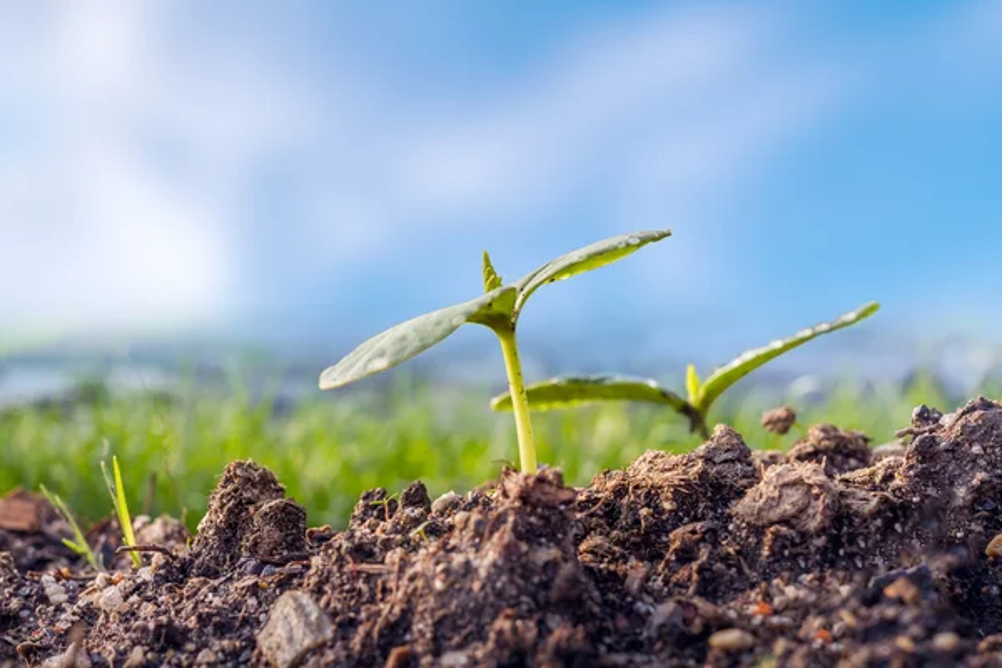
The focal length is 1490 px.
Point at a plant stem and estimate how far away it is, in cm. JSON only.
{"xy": [518, 401], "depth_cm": 26.2}
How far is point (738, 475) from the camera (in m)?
0.271
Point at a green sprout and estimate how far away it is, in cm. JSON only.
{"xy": [665, 396], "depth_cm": 32.1}
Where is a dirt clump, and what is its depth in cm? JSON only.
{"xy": [834, 450], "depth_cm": 32.1}
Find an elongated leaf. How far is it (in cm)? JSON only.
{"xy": [592, 393], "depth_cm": 32.1}
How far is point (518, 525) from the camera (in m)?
0.237
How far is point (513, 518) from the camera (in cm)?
23.8
